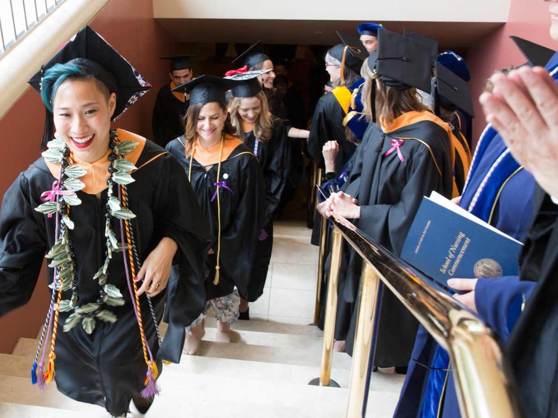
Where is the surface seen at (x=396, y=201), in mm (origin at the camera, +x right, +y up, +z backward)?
(645, 39, -2741)

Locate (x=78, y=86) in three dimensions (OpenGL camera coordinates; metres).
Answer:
(-0.77, 0.47, -1.94)

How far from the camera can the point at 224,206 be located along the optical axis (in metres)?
3.62

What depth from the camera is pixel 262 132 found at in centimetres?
432

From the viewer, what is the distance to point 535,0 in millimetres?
4656

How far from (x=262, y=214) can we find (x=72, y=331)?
181cm

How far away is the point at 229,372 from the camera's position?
317 cm

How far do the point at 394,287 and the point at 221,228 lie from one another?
2.54 metres

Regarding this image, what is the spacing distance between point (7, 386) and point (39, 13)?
2.68 metres

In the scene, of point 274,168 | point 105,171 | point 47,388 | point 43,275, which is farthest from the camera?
point 274,168

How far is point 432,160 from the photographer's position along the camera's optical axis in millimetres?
2547

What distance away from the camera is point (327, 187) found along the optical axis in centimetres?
379

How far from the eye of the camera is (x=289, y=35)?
7230 mm

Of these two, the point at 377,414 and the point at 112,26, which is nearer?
the point at 377,414

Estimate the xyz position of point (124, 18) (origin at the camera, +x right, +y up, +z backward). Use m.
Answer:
(-1.56, 1.92, -5.06)

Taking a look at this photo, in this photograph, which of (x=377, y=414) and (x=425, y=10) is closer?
(x=377, y=414)

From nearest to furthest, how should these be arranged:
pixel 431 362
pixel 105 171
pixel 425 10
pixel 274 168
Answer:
pixel 431 362 < pixel 105 171 < pixel 274 168 < pixel 425 10

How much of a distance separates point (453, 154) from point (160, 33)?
471cm

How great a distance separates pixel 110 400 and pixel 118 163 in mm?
1065

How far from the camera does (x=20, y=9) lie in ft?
12.0

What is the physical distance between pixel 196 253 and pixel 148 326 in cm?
40

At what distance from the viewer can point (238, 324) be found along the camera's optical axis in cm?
453

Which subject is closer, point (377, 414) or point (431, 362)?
point (431, 362)
